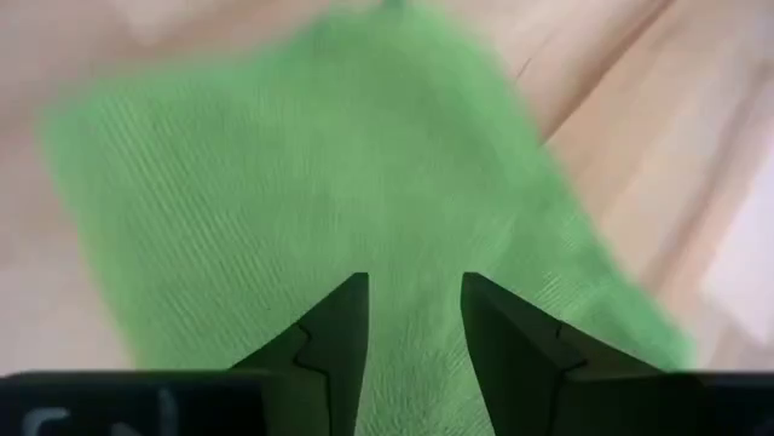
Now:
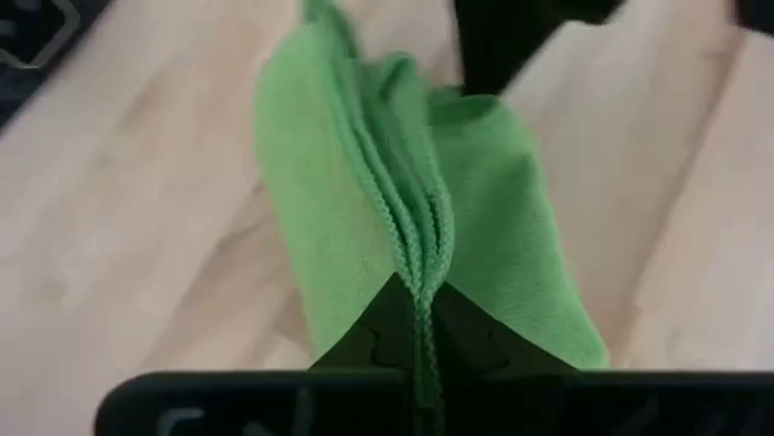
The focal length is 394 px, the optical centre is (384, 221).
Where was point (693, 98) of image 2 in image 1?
[547, 103]
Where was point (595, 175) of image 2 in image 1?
[427, 133]
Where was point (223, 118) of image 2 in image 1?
out of view
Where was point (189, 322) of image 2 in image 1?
out of view
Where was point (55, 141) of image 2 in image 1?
out of view
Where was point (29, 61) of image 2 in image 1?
out of view
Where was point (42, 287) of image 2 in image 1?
out of view
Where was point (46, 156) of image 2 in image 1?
out of view
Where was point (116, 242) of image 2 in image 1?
out of view
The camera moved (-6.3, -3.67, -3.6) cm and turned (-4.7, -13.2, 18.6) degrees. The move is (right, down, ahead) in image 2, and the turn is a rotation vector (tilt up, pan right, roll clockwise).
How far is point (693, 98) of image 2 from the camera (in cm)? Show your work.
Match in image 1: (547, 103)
Lens distortion: small
Without the rotation = (547, 103) rotated by (4.7, 13.2, -18.6) degrees = (611, -20)
Parallax in y = -20 - 98 = -118 px
Pixels from centre = -20 - 221 = -241 px
Depth = (focal length × move down - pixels from centre × move ahead) / parallax = (394 × (-3.67) - (-241) × (-3.6)) / (-118) = (-1445.98 - 867.6) / (-118) = -2313.58 / (-118) = 19.6 cm
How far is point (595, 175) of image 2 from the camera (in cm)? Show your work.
Match in image 1: (427, 133)
Lens distortion: small
Without the rotation = (427, 133) rotated by (4.7, 13.2, -18.6) degrees = (485, 69)
Parallax in x = 485 - 595 = -110 px
Pixels from centre = 485 - 384 = 101 px
Depth = (focal length × move right - pixels from centre × move ahead) / parallax = (394 × (-6.3) - 101 × (-3.6)) / (-110) = (-2482.2 - (-363.6)) / (-110) = -2118.6 / (-110) = 19.3 cm
